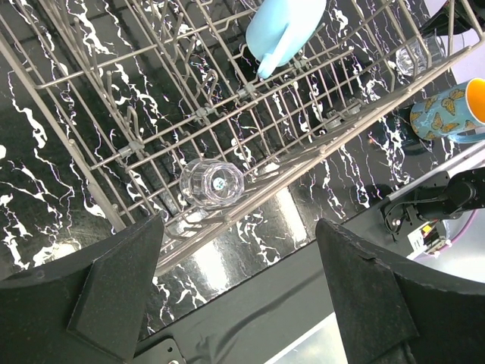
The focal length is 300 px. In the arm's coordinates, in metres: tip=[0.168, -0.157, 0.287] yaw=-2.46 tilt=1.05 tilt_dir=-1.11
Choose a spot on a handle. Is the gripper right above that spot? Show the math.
Handle: pixel (270, 61)
Where the gripper would land: (219, 223)
Error right in the image: about 0.112 m
Error up in the image: about 0.221 m
Image right, in the arm's axes = (cos(yaw), sin(yaw)) = (cos(-2.46), sin(-2.46)) = (-0.777, -0.630)
Image up, in the arm's axes = (-sin(yaw), cos(yaw)) = (0.630, -0.777)
Move = error right * image right + error up * image up = 0.112 * (-0.777, -0.630) + 0.221 * (0.630, -0.777) = (0.052, -0.242) m
Goal = tip + move = (0.168, -0.157) + (0.052, -0.242) = (0.220, -0.399) m
Distance to move = sqrt(0.052^2 + (-0.242)^2) = 0.248 m
Lined up (within 0.02 m)? 0.248 >= 0.02, so no
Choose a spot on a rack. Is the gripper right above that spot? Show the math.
Rack: pixel (130, 149)
Where the gripper would land: (219, 223)
Error right in the image: about -0.056 m
Error up in the image: about 0.091 m
Image right, in the arm's axes = (cos(yaw), sin(yaw)) = (cos(-2.46), sin(-2.46)) = (-0.777, -0.630)
Image up, in the arm's axes = (-sin(yaw), cos(yaw)) = (0.630, -0.777)
Move = error right * image right + error up * image up = -0.056 * (-0.777, -0.630) + 0.091 * (0.630, -0.777) = (0.101, -0.035) m
Goal = tip + move = (0.168, -0.157) + (0.101, -0.035) = (0.269, -0.192) m
Distance to move = sqrt(0.101^2 + (-0.035)^2) = 0.107 m
Lined up (within 0.02 m)? 0.107 >= 0.02, so no
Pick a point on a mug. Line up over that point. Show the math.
Mug: pixel (282, 26)
Where the gripper would land: (219, 223)
Error right in the image: about 0.113 m
Error up in the image: about 0.251 m
Image right, in the arm's axes = (cos(yaw), sin(yaw)) = (cos(-2.46), sin(-2.46)) = (-0.777, -0.630)
Image up, in the arm's axes = (-sin(yaw), cos(yaw)) = (0.630, -0.777)
Move = error right * image right + error up * image up = 0.113 * (-0.777, -0.630) + 0.251 * (0.630, -0.777) = (0.070, -0.266) m
Goal = tip + move = (0.168, -0.157) + (0.070, -0.266) = (0.238, -0.423) m
Distance to move = sqrt(0.070^2 + (-0.266)^2) = 0.275 m
Already lined up (within 0.02 m)? 0.275 >= 0.02, so no
